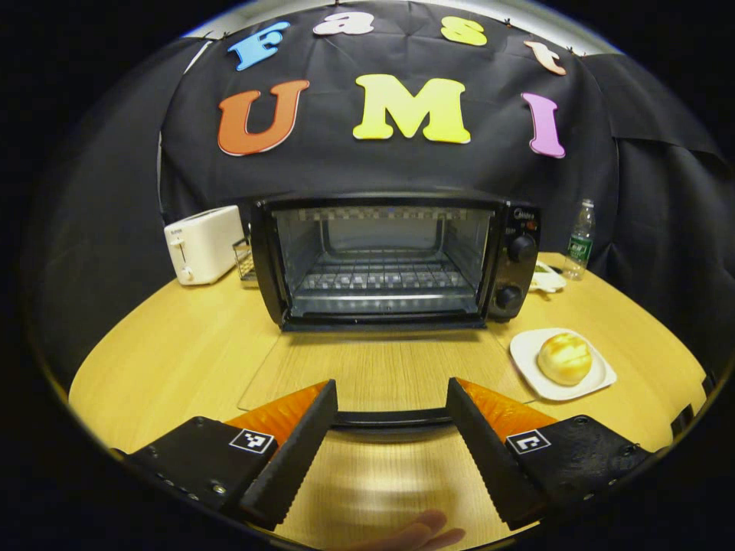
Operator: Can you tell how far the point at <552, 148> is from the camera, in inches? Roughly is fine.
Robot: 20 inches from the camera.
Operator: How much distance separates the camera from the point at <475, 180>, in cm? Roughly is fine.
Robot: 58 centimeters from the camera.
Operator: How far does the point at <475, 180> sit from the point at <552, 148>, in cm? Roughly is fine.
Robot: About 33 centimeters, straight-line.
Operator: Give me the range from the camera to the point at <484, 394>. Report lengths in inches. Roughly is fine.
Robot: About 4 inches from the camera.
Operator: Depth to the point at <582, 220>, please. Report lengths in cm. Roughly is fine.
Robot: Approximately 36 centimeters.
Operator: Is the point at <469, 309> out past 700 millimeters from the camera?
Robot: nope
